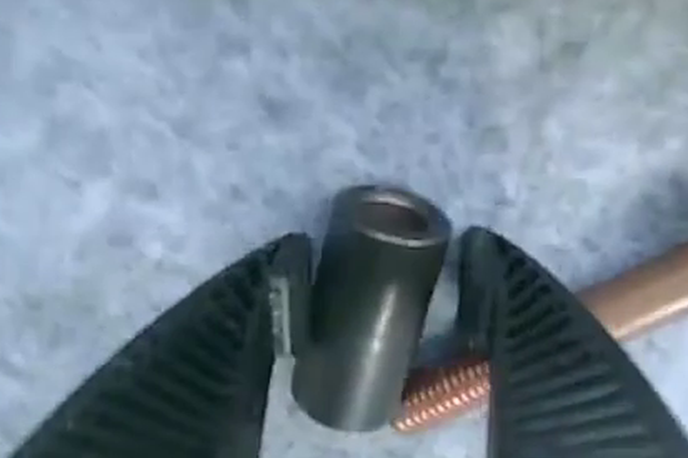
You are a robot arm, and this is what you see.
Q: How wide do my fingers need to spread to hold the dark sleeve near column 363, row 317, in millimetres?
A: It's about 18 mm across.
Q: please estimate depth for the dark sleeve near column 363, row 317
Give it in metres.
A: The camera is 0.109 m from the dark sleeve near column 363, row 317.
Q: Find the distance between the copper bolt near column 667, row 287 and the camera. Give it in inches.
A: The depth is 4.5 in.
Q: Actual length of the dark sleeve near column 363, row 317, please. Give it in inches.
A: Somewhere around 1.5 in.
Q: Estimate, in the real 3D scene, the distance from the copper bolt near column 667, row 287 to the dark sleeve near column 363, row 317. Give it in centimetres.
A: That's roughly 4.6 cm.
